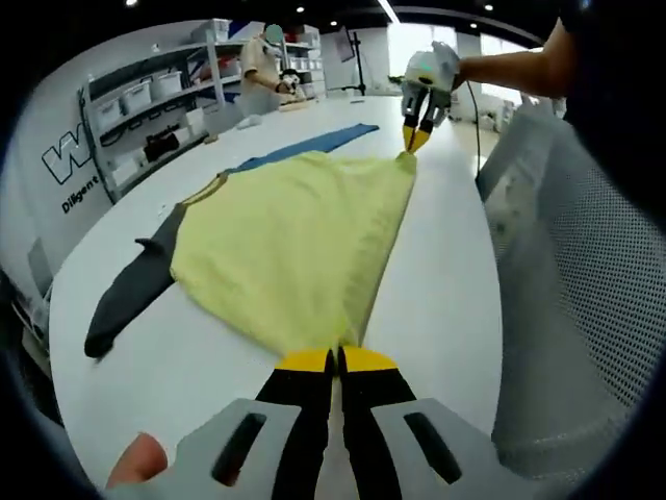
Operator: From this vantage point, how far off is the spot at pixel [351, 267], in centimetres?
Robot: 19.0 centimetres or so.
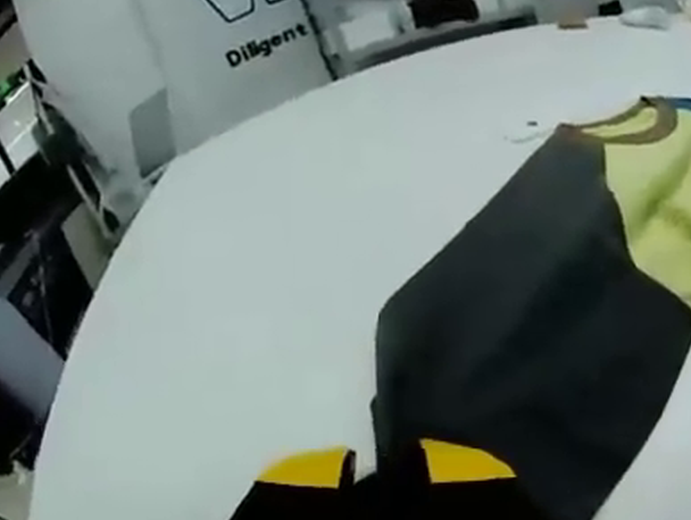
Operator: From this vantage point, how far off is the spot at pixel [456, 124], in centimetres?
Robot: 35.2 centimetres or so.
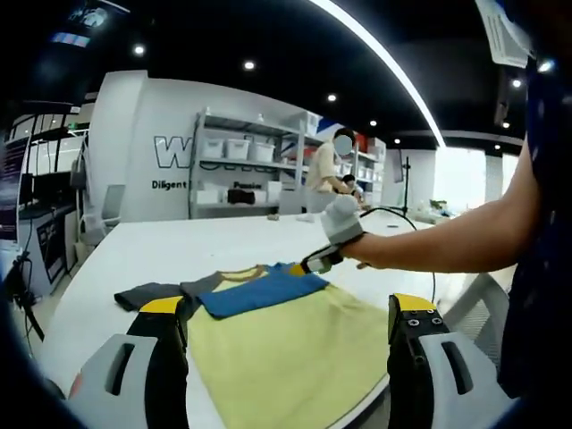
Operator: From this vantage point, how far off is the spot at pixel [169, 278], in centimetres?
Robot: 40.0 centimetres or so.
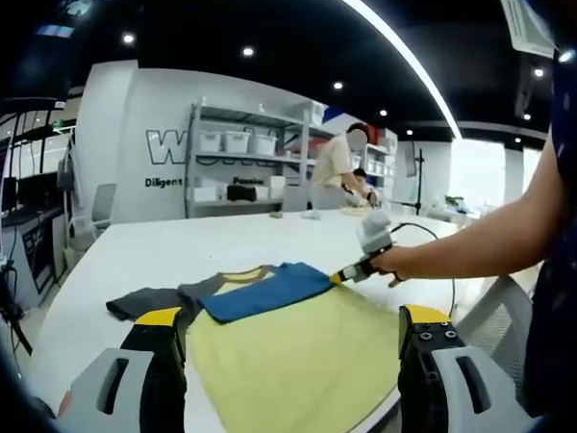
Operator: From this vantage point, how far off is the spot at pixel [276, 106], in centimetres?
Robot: 304.3 centimetres or so.
